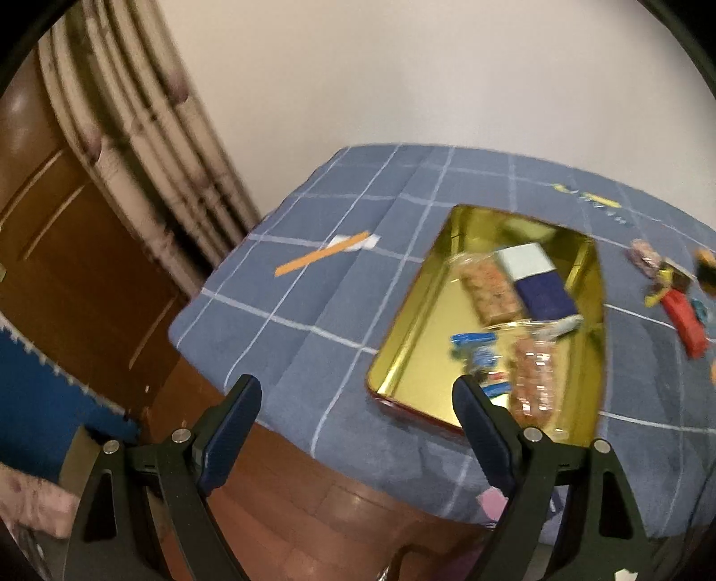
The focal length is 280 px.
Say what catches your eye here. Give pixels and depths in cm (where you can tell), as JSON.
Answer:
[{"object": "tray", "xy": [402, 322], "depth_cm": 22.5}, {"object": "orange strip", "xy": [321, 254], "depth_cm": 36.4}, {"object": "curtain", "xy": [148, 133], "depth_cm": 53.7}, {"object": "wooden door", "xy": [67, 250]}, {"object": "red packet", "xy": [684, 317]}, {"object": "blue-wrapped sweet", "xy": [474, 349], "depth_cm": 21.2}]

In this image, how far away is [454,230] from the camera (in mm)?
300

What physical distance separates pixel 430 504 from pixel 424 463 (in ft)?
0.117

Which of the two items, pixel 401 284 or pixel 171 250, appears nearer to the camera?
pixel 401 284

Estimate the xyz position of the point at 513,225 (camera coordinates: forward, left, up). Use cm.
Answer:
(26.9, -17.8, 9.0)

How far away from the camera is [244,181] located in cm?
90.3

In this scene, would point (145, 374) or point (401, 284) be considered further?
point (145, 374)

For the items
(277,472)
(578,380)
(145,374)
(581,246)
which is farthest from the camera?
(145,374)

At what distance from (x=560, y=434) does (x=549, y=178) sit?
432mm

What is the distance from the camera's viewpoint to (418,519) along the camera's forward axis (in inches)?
20.48

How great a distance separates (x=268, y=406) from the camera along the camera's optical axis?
24.3cm

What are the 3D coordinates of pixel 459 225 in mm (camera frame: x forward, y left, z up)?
(305, -123, 94)

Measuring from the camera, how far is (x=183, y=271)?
0.821m

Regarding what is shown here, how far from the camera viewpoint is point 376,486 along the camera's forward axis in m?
0.184

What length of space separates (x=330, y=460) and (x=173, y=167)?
929 millimetres

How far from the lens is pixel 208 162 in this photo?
773 mm

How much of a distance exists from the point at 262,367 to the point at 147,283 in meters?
0.840

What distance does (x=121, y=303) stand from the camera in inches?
28.45
